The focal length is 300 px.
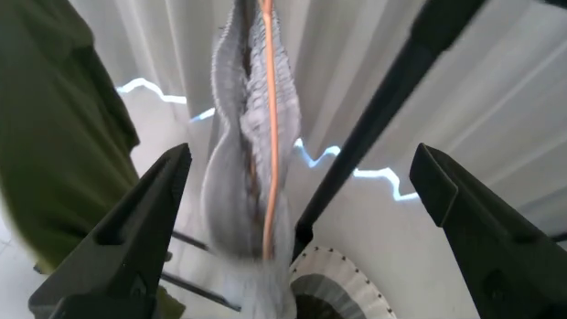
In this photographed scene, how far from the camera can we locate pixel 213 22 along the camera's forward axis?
0.976 metres

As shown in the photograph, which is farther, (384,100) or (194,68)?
(194,68)

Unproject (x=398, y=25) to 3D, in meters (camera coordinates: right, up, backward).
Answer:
(0.303, 0.355, -0.777)

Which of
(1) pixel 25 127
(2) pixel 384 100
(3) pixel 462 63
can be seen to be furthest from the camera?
(3) pixel 462 63

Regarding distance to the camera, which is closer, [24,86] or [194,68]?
[24,86]

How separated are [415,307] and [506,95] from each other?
810 millimetres

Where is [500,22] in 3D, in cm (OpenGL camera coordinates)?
(52.0, 32.8, -70.1)

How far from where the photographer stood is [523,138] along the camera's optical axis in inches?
36.06

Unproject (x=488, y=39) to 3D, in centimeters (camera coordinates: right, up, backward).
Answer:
(51.9, 30.3, -74.1)

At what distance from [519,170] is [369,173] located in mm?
546

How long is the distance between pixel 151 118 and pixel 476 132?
129.9 centimetres

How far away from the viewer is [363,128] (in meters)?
0.228

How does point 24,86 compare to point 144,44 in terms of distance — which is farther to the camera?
point 144,44

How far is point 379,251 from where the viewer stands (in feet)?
3.944

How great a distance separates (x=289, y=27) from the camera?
2.791 ft

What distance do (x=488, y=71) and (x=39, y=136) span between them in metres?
0.994

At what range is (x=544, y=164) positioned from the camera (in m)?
0.982

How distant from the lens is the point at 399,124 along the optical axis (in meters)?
1.060

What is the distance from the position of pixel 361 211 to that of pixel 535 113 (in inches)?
26.54

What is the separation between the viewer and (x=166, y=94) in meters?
1.398

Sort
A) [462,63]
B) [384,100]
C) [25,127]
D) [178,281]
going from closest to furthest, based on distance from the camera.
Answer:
1. [384,100]
2. [25,127]
3. [462,63]
4. [178,281]

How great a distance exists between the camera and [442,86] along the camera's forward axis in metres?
0.888

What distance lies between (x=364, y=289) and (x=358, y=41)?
0.665m
